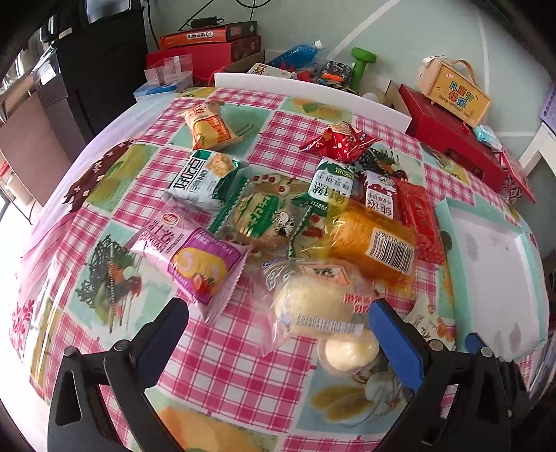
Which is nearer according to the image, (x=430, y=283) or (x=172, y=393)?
(x=172, y=393)

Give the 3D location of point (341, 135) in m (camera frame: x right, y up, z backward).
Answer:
(0.071, 0.115, -0.209)

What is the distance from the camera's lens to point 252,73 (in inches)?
15.62

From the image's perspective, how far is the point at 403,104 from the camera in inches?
13.78

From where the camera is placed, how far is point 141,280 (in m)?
0.165

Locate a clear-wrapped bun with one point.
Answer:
[313, 303]

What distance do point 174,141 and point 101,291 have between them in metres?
0.214

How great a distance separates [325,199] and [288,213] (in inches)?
1.60

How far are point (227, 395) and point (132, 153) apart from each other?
0.318 metres

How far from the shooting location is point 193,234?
152 millimetres

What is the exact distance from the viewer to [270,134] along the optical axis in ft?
0.877

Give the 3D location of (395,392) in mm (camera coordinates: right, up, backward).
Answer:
(105, -136, -131)

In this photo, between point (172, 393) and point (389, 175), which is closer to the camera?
point (172, 393)

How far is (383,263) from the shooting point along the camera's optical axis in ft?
0.502

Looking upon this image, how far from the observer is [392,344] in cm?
7.6

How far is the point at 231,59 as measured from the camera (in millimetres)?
387

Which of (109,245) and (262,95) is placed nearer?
(109,245)

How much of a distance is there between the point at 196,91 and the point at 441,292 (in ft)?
1.601
